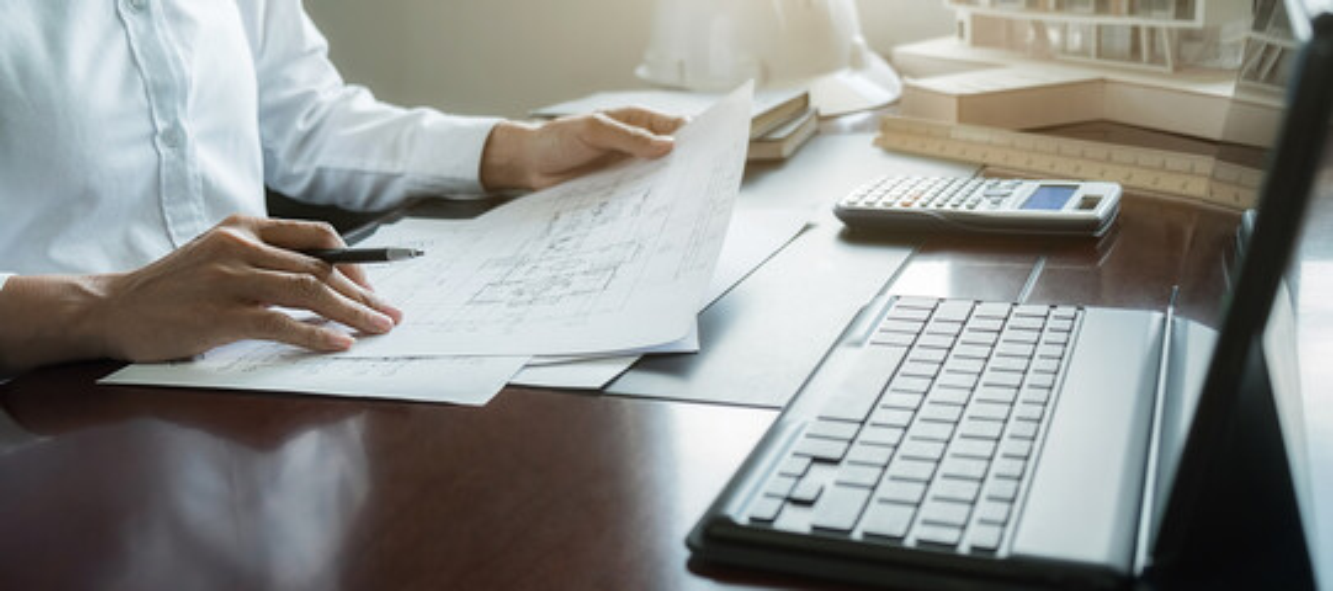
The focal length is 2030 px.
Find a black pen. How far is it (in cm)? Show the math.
Position in the image: (363, 254)
Edge pixels: (301, 252), (422, 252)
Size in the image = 422 - 301 = 121 px
Actual size ~ 6.6 cm
Distance from the camera = focal length * actual size / size in the image = 2030 * 6.6 / 121 = 110.7 cm
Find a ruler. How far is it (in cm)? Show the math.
Position in the image: (1077, 161)
Edge pixels: (880, 131), (1255, 185)
Size in the image = sqrt((1255 - 880)**2 + (185 - 131)**2) = 379 px
Actual size ~ 25.2 cm
Distance from the camera = focal length * actual size / size in the image = 2030 * 25.2 / 379 = 135.0 cm
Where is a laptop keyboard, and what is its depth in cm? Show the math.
Position in the image: (927, 429)
Edge pixels: (794, 533), (1077, 309)
Size in the image = sqrt((1077 - 794)**2 + (533 - 309)**2) = 361 px
Actual size ~ 16.1 cm
Distance from the camera = focal length * actual size / size in the image = 2030 * 16.1 / 361 = 90.5 cm
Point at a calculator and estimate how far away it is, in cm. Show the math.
Position in the image: (981, 205)
Edge pixels: (836, 205), (1119, 208)
Size in the image = sqrt((1119 - 836)**2 + (208 - 205)**2) = 283 px
Actual size ~ 17.2 cm
Distance from the camera = focal length * actual size / size in the image = 2030 * 17.2 / 283 = 123.4 cm
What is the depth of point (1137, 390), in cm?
93.1
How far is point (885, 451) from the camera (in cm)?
88.7
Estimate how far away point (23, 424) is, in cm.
103.3
